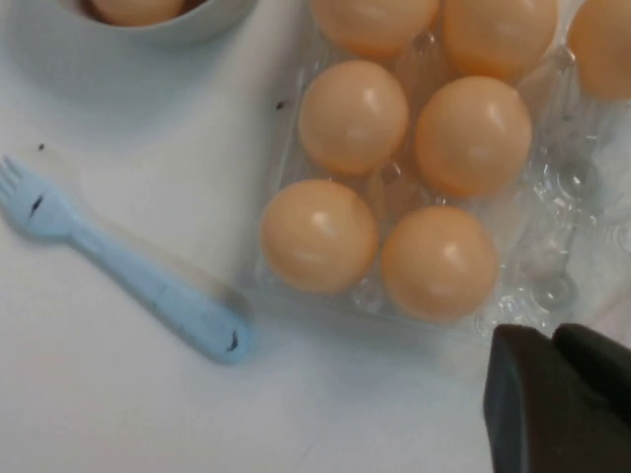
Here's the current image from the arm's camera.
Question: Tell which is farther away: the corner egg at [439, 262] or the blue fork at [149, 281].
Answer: blue fork

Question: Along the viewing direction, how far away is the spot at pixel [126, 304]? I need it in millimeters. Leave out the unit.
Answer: 319

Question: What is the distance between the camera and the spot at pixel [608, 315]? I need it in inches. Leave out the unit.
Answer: 10.5

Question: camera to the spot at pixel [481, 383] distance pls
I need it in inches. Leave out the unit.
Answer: 10.9

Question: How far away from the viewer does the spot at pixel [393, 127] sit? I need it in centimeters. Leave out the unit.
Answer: 23.8

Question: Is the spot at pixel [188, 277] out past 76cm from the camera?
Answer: no

